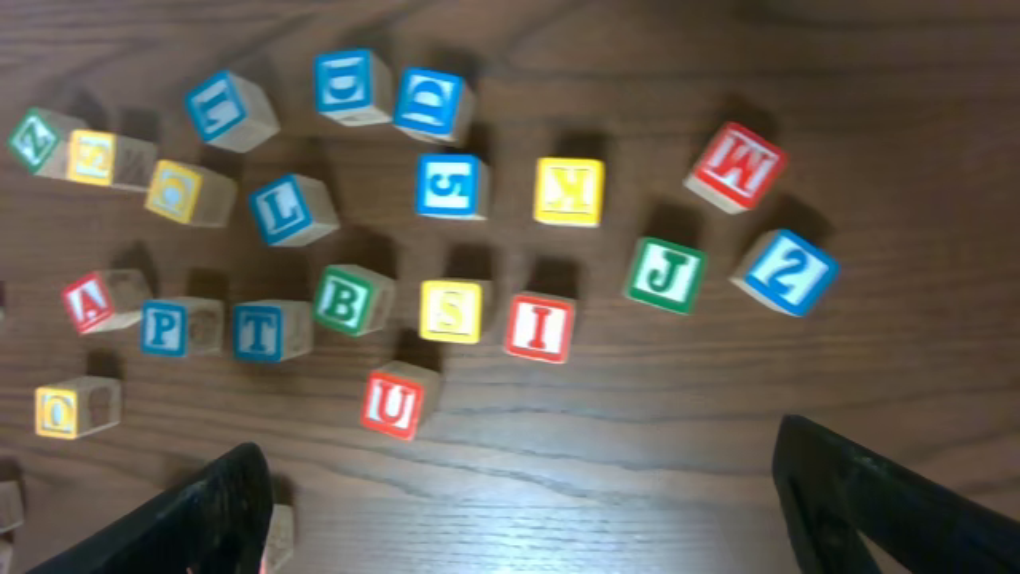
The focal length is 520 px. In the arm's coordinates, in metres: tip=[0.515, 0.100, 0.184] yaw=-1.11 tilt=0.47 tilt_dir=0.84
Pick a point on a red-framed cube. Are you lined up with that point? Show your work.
Red-framed cube: at (539, 326)
Spot straight below the gripper: (567, 358)
Error right in the picture ~ -0.014 m
Error up in the picture ~ 0.015 m
Picture right, in the arm's axes = (cos(yaw), sin(yaw)) = (cos(-1.11), sin(-1.11)) = (0.445, -0.896)
Picture up, in the arm's axes = (-sin(yaw), cos(yaw)) = (0.896, 0.445)
Move = error right * picture right + error up * picture up = -0.014 * (0.445, -0.896) + 0.015 * (0.896, 0.445) = (0.007, 0.019) m
New position = tip + move = (0.515, 0.100) + (0.007, 0.019) = (0.522, 0.119) m
Distance to move = sqrt(0.007**2 + 0.019**2) = 0.02025 m
Lined up (within 0.02 m)? 0.02025 >= 0.02, so no
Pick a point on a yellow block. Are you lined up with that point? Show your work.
Yellow block: at (571, 177)
Spot straight below the gripper: (567, 358)
Error right in the picture ~ 0.002 m
Error up in the picture ~ 0.086 m
Picture right, in the arm's axes = (cos(yaw), sin(yaw)) = (cos(-1.11), sin(-1.11)) = (0.445, -0.896)
Picture up, in the arm's axes = (-sin(yaw), cos(yaw)) = (0.896, 0.445)
Move = error right * picture right + error up * picture up = 0.002 * (0.445, -0.896) + 0.086 * (0.896, 0.445) = (0.078, 0.036) m
New position = tip + move = (0.515, 0.100) + (0.078, 0.036) = (0.593, 0.136) m
Distance to move = sqrt(0.078**2 + 0.036**2) = 0.086 m
Lined up (within 0.02 m)? 0.086 >= 0.02, so no
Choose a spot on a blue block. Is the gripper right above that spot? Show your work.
Blue block: at (451, 174)
Spot straight below the gripper: (567, 358)
Error right in the picture ~ -0.057 m
Error up in the picture ~ 0.090 m
Picture right, in the arm's axes = (cos(yaw), sin(yaw)) = (cos(-1.11), sin(-1.11)) = (0.445, -0.896)
Picture up, in the arm's axes = (-sin(yaw), cos(yaw)) = (0.896, 0.445)
Move = error right * picture right + error up * picture up = -0.057 * (0.445, -0.896) + 0.090 * (0.896, 0.445) = (0.055, 0.091) m
New position = tip + move = (0.515, 0.100) + (0.055, 0.091) = (0.570, 0.191) m
Distance to move = sqrt(0.055**2 + 0.091**2) = 0.106 m
Lined up (within 0.02 m)? 0.106 >= 0.02, so no
